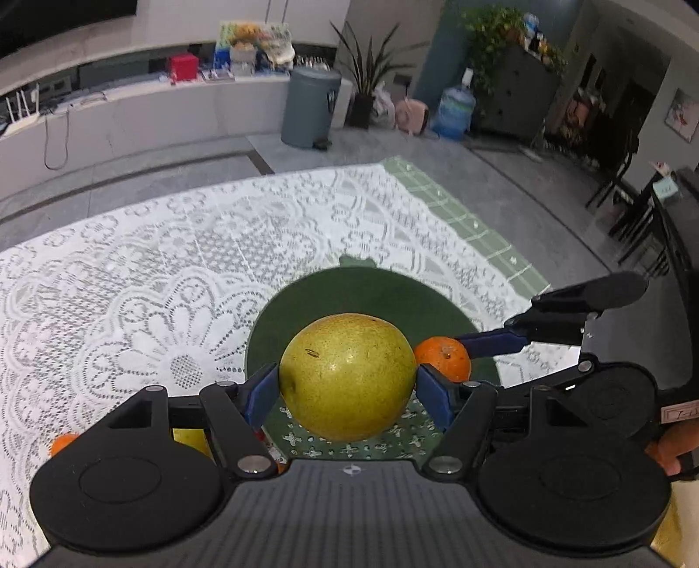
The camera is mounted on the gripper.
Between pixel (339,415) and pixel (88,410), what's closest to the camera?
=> Pixel (339,415) is closer.
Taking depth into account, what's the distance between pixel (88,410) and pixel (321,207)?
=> They're about 16.0 inches apart.
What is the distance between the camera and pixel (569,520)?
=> 1.4 inches or so.
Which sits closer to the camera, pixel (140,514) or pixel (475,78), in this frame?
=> Pixel (140,514), by the look of it.
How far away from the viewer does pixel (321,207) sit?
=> Looks like 19.0 inches.
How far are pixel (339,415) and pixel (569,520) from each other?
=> About 3.8 inches.
